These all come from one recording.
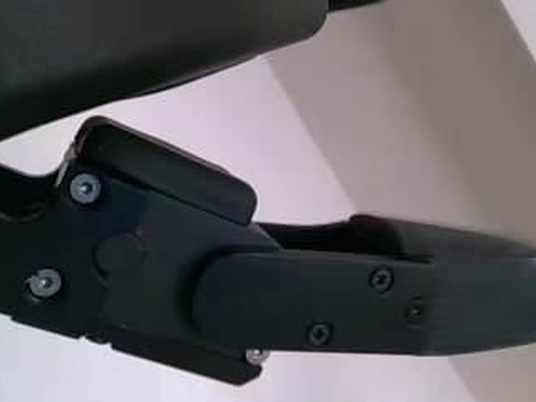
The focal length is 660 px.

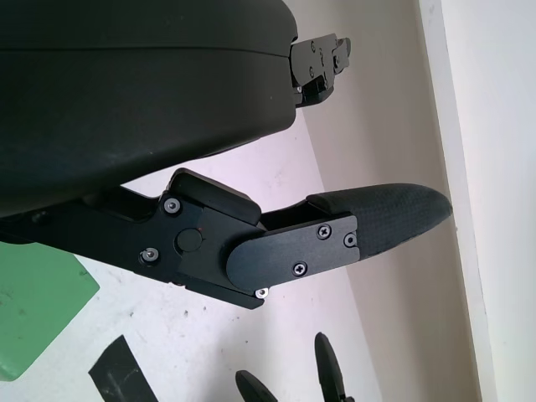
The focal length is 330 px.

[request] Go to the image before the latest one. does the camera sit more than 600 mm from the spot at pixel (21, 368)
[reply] no
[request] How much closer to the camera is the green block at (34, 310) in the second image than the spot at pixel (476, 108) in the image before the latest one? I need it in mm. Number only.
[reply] 540
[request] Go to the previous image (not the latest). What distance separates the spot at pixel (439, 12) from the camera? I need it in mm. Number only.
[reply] 639
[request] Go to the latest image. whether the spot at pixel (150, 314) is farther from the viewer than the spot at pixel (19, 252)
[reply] yes
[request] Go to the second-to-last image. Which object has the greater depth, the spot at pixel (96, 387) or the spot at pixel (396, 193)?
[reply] spot at pixel (396, 193)
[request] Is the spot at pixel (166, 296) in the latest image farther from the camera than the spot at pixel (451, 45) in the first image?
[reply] no
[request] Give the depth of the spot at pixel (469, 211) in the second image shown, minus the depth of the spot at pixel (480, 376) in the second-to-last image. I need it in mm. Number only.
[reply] -116
